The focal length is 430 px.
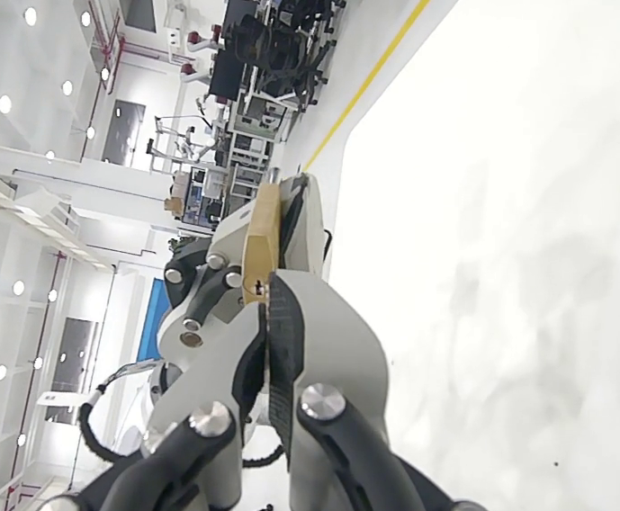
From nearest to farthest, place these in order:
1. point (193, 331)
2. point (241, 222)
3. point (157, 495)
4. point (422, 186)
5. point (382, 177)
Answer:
point (157, 495) < point (241, 222) < point (193, 331) < point (422, 186) < point (382, 177)

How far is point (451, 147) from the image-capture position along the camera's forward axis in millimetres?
395

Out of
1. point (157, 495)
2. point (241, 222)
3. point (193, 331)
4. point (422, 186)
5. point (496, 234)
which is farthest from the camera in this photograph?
point (422, 186)

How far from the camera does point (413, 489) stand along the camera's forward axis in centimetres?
7.2

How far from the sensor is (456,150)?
0.385 m

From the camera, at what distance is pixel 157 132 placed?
20.051ft

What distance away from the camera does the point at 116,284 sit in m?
5.925

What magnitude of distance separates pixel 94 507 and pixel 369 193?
0.517m

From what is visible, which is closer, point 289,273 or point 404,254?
point 289,273

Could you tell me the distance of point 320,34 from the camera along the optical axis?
14.950 feet

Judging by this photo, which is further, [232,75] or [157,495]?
[232,75]

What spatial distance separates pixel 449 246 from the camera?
0.370 meters

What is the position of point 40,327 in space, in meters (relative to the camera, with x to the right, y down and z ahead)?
(-3.752, 0.981, 5.560)

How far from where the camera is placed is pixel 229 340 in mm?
108

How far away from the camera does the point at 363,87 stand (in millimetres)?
3181

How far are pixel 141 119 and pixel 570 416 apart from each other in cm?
676.9

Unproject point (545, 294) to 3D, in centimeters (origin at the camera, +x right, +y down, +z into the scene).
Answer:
(13.5, 2.3, 26.5)

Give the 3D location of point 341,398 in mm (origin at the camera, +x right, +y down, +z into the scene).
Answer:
(7, 28, 86)

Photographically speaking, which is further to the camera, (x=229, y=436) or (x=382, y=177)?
(x=382, y=177)

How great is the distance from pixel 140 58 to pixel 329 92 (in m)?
3.717

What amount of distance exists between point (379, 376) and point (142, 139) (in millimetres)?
6701

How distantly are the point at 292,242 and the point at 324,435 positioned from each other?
9.5 cm

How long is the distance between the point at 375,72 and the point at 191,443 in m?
3.181
